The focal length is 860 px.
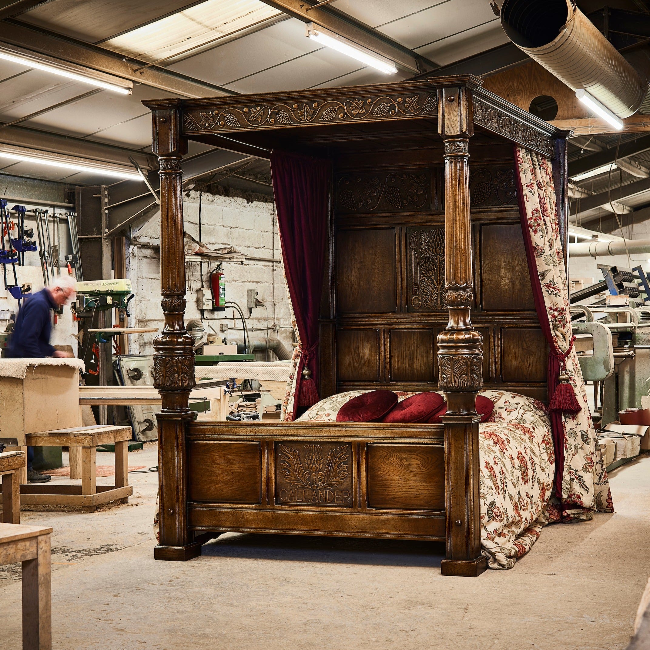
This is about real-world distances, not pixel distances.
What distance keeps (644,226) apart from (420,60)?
11.9 metres

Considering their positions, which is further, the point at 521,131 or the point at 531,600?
the point at 521,131

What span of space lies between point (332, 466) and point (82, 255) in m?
6.52

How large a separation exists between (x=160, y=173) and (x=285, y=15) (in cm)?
238

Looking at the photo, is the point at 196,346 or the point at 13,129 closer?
the point at 13,129

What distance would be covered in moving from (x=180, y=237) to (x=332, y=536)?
189 centimetres

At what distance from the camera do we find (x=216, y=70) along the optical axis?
7.61m

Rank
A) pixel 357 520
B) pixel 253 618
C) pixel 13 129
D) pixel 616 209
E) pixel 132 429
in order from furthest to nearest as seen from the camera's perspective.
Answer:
pixel 616 209 → pixel 132 429 → pixel 13 129 → pixel 357 520 → pixel 253 618

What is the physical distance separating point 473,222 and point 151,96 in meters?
3.54

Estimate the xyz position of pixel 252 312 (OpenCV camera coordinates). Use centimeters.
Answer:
(-105, -19, 1252)

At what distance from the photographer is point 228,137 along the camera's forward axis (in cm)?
550

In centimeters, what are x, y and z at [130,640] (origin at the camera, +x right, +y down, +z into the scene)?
(-77, 126, 344)

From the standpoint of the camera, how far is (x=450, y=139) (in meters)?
4.49

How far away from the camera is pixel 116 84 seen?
6.98 metres

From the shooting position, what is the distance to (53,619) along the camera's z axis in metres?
3.72

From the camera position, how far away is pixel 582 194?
1585 centimetres

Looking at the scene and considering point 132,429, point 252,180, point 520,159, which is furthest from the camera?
point 252,180

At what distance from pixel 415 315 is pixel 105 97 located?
3.68 meters

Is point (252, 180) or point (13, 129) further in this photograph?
point (252, 180)

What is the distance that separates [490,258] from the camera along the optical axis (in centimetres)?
610

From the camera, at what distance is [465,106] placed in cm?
447

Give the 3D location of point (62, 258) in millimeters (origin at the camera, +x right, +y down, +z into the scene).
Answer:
(-3038, -774, 9984)

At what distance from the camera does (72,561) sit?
4812 millimetres
